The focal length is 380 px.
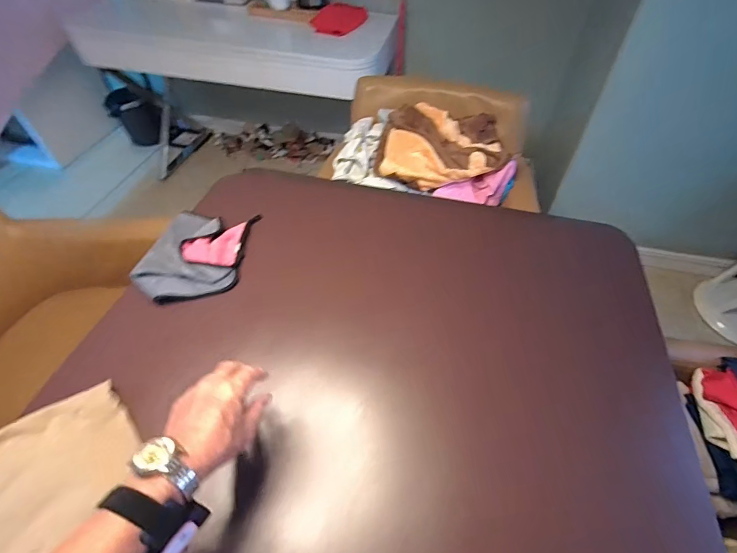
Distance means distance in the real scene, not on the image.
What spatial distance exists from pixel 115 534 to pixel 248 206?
2.530 feet

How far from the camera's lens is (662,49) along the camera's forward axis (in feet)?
4.466

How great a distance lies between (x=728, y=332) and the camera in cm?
154.6

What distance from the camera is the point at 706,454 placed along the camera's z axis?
2.272 feet

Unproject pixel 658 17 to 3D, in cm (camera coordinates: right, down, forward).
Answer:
(101.5, -90.1, 130.8)

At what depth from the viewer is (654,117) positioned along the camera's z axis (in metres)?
1.546

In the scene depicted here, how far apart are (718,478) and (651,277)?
4.857 feet

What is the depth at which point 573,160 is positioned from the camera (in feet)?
6.314

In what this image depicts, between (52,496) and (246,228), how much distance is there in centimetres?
51.3

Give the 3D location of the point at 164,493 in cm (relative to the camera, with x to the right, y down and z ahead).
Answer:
(-18.1, 19.5, 34.0)

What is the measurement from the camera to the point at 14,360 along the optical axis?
1050 mm

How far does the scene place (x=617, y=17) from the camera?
60.50 inches

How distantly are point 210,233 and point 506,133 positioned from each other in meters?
0.987

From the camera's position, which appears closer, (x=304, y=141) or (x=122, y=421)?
(x=122, y=421)

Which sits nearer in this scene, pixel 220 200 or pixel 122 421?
pixel 122 421

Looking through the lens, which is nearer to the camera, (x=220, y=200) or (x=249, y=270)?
(x=249, y=270)

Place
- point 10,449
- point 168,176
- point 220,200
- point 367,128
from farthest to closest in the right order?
point 168,176 > point 367,128 > point 220,200 > point 10,449

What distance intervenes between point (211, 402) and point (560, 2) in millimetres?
2120

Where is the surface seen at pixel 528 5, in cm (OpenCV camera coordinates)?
(75.6, -126.8, 179.1)

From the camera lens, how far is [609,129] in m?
1.718

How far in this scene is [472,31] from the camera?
201.6 centimetres

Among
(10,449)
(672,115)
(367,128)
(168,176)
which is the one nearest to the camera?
(10,449)

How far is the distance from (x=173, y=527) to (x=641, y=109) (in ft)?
6.634
